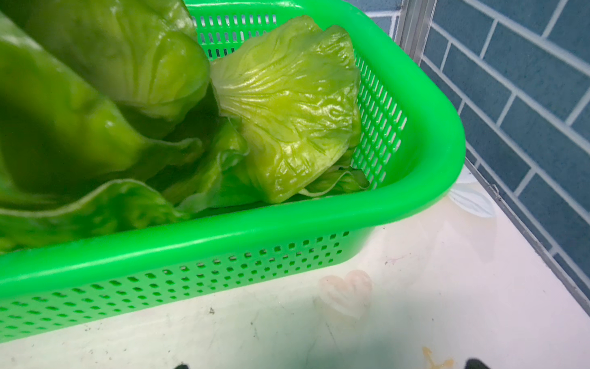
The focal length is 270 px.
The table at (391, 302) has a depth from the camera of 6.8 inches.
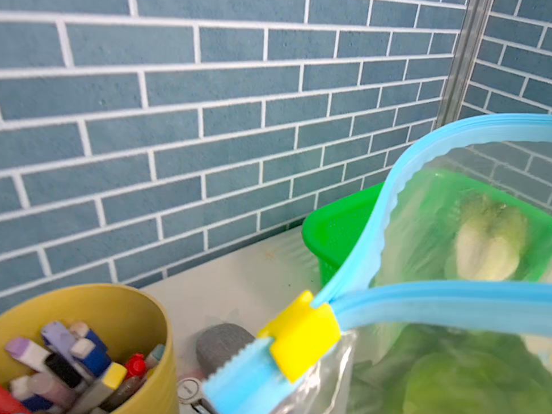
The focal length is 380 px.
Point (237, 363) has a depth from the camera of 3.4 inches.
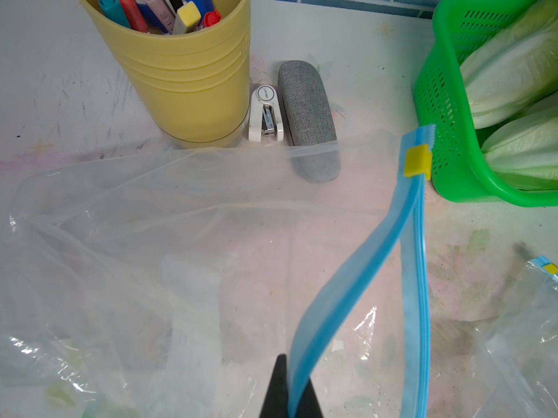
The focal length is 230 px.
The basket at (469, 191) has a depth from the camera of 10.4 inches.
